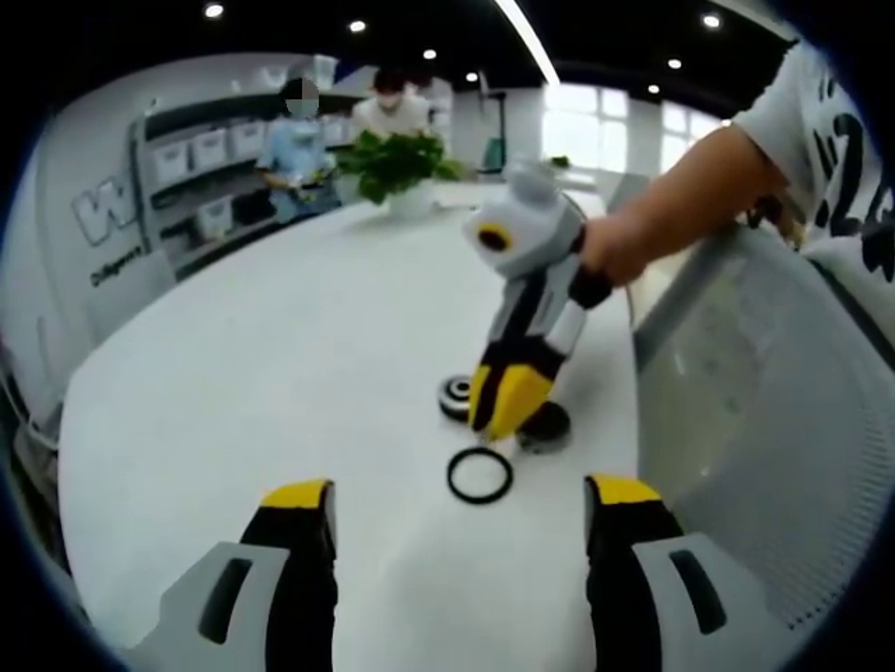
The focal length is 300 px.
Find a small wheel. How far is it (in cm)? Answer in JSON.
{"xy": [455, 388], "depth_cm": 24.3}
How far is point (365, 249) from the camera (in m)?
0.638
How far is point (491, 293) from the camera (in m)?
0.422
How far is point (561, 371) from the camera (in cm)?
28.2
